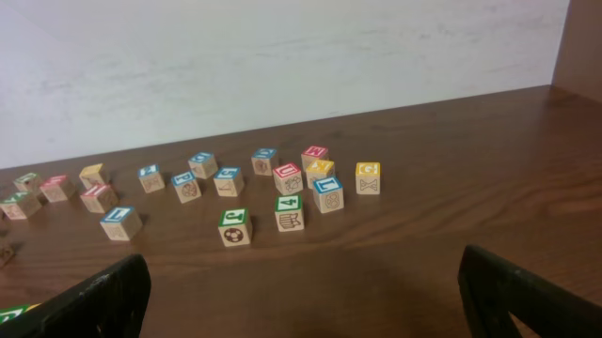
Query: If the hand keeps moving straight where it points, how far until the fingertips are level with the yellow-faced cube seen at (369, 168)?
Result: 28 cm
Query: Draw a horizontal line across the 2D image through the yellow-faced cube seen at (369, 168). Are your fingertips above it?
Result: No
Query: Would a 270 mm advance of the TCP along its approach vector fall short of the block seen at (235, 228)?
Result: No
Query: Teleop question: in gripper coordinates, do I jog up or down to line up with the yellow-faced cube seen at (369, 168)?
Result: Down
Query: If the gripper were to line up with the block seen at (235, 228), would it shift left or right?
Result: Left
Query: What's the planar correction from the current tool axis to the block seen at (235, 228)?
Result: Left: 7 cm; down: 13 cm
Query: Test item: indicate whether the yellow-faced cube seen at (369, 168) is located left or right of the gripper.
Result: Right
